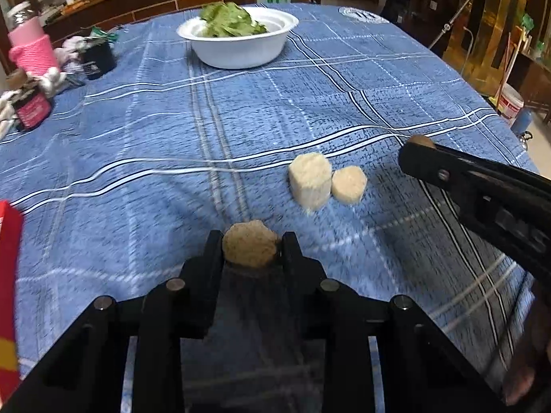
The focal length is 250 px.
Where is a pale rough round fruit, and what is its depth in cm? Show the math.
Location: (310, 171)
Opposite edges: (310, 152), (310, 210)
Span in pixels = 210 − 152 = 58 px
True span ≈ 3.6 cm
Distance = focal length × true span ÷ span in pixels = 250 × 3.6 ÷ 58 = 15.5 cm
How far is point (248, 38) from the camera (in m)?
0.225
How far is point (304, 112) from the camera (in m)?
0.212
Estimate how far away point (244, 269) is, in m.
0.107
